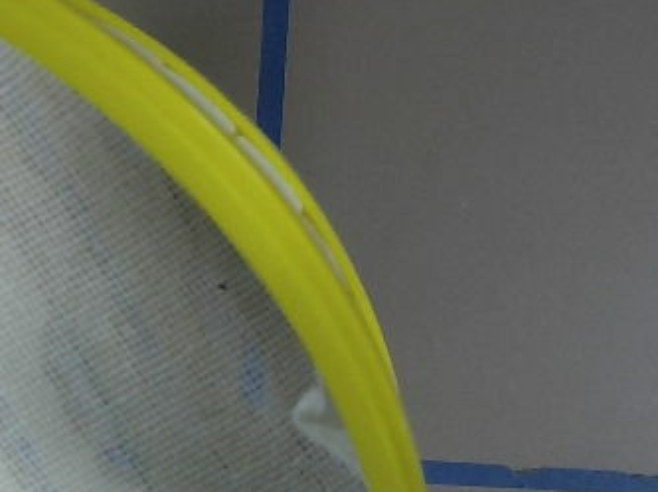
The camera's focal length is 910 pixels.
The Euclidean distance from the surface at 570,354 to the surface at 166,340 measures 253 mm.
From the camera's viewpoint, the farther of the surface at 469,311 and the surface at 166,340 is the surface at 469,311.
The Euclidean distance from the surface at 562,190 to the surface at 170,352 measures 244 mm.
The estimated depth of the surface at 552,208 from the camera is 368 mm.
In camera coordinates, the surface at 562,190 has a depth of 367 mm.
